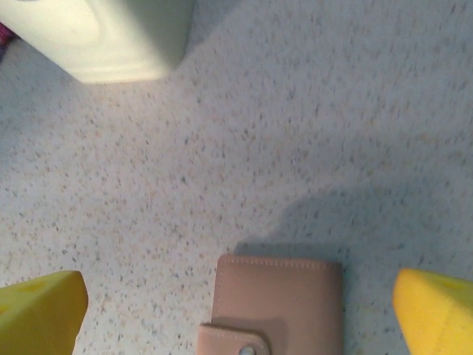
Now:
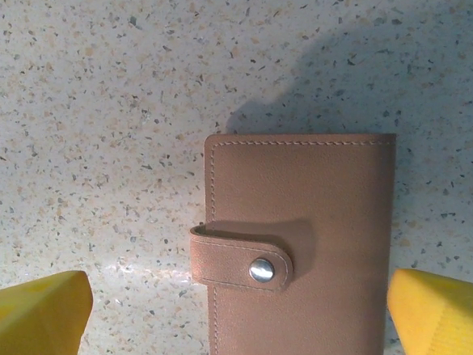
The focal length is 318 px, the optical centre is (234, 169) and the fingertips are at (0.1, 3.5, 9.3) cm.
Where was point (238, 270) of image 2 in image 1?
out of view
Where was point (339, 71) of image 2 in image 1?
[309, 221]
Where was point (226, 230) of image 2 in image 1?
[225, 324]
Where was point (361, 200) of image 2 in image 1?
[319, 307]
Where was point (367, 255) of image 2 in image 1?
[323, 350]
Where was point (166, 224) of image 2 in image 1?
[181, 321]
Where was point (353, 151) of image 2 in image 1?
[315, 273]
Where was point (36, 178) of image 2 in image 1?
[94, 276]
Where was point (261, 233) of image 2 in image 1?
[249, 328]
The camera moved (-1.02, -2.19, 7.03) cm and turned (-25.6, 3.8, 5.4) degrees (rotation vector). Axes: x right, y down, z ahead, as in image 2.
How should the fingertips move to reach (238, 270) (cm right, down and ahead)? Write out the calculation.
Match in image 1: out of view, so can't triangulate
Depth ≈ 12.7 cm
Right of the camera = (x - centre x) * depth / focal length = (238 - 234) * 12.7 / 318 = 0.2 cm
Down from the camera = (y - centre y) * depth / focal length = (270 - 169) * 12.7 / 318 = 4.0 cm
Offset = (right, down, depth) - fingertips = (0.2, 4.0, 12.7) - (0.1, 3.5, 9.3) = (0.1, 0.5, 3.4) cm
Between the fingers? no
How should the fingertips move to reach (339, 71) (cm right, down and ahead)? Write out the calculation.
Match in image 1: (309, 221)
Lens distortion: small
Without the rotation = (309, 221) rotated by (25.6, -3.8, -5.4) degrees = (287, 70)
Shift in x = 287 - 339 = -52 px
Pixels from centre = 287 - 234 = 53 px
Depth = (focal length * move right - pixels from centre * move ahead) / shift = (318 * (-1.02) - 53 * 7.03) / (-52) = (-324.36 - 372.59) / (-52) = -696.95 / (-52) = 13.4 cm
Right of the camera = (x - centre x) * depth / focal length = (339 - 234) * 13.4 / 318 = 4.4 cm
Down from the camera = (y - centre y) * depth / focal length = (71 - 169) * 13.4 / 318 = -4.1 cm
Offset = (right, down, depth) - fingertips = (4.4, -4.1, 13.4) - (0.1, 3.5, 9.3) = (4.3, -7.6, 4.1) cm
Between the fingers? no
